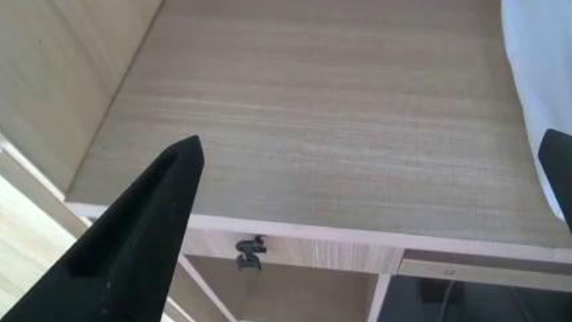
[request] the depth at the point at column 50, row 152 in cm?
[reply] Depth: 39 cm.
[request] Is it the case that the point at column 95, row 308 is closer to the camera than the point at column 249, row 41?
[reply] yes
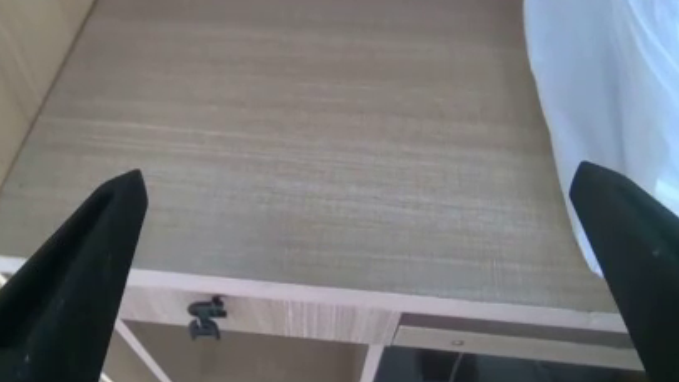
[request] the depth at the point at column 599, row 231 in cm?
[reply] Depth: 12 cm.
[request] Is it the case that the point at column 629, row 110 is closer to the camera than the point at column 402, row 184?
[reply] yes
